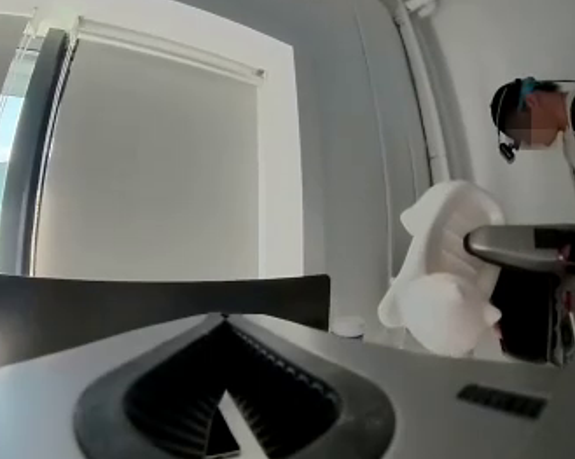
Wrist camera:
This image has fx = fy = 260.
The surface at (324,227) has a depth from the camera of 33.0 inches.
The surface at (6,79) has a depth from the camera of 14.3 inches.
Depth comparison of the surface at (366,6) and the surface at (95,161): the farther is the surface at (366,6).
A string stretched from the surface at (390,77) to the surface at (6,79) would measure 66.9 inches.
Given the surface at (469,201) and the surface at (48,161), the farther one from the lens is the surface at (48,161).
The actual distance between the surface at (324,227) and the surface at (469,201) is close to 24.2 inches.
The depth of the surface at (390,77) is 52.5 inches.
